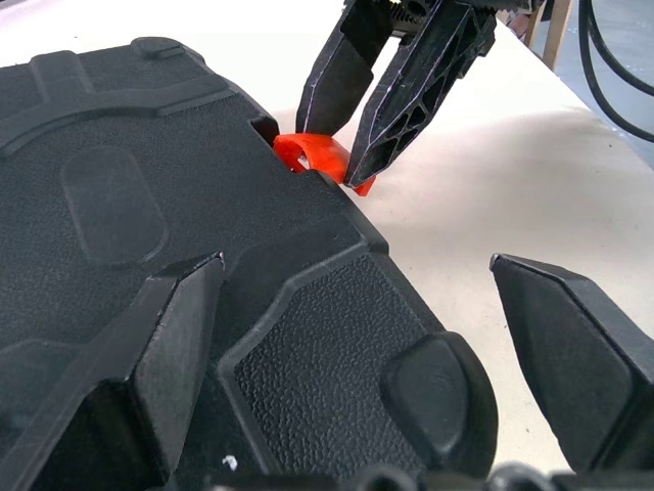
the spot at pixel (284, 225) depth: 119 millimetres
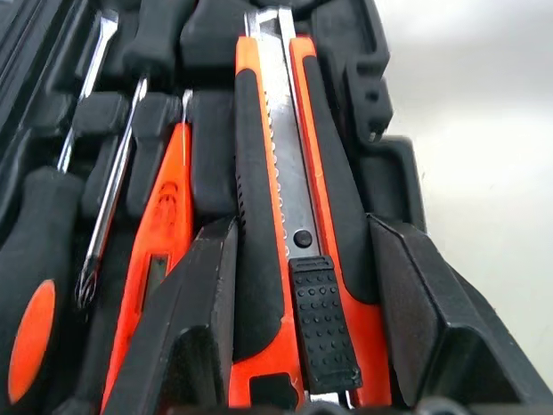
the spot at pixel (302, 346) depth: 83 millimetres
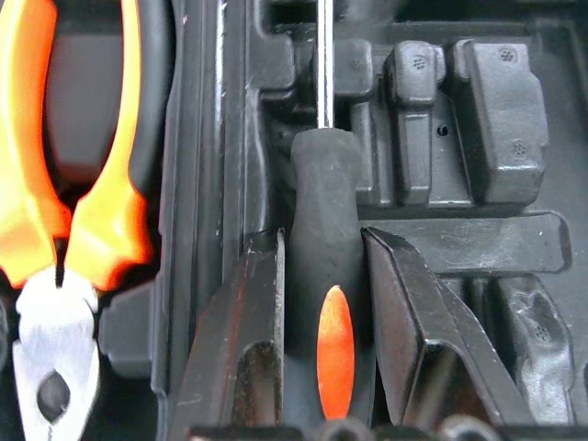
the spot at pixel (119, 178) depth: 95 millimetres
